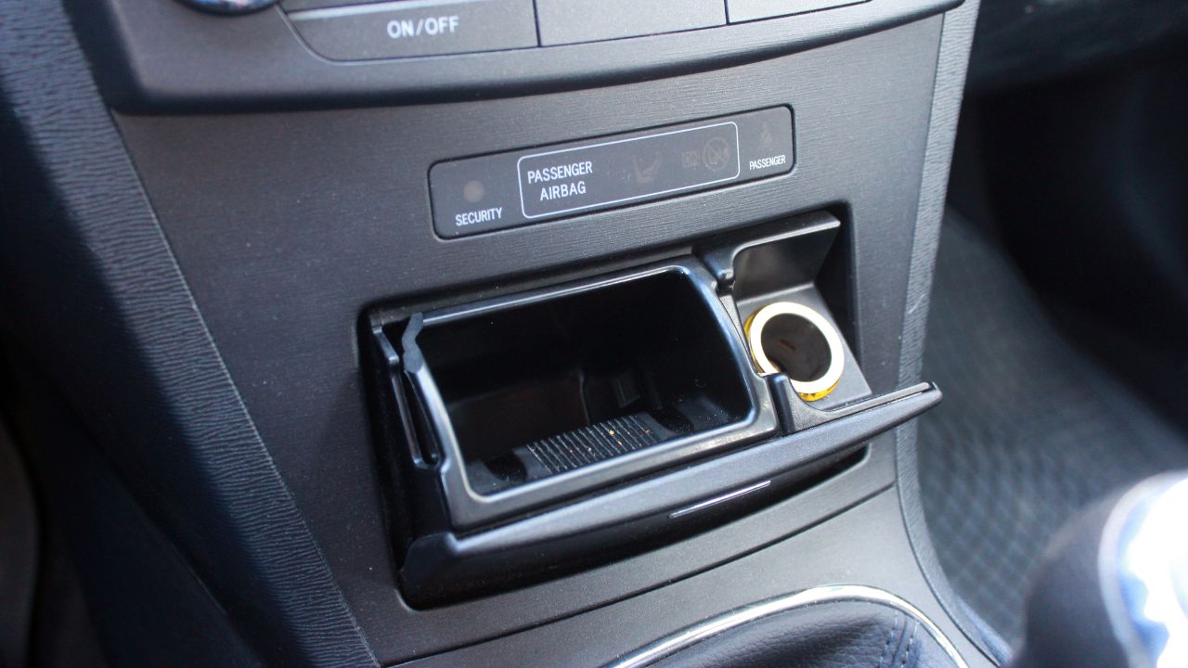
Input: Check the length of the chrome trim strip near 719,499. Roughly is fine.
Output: about 1 inch
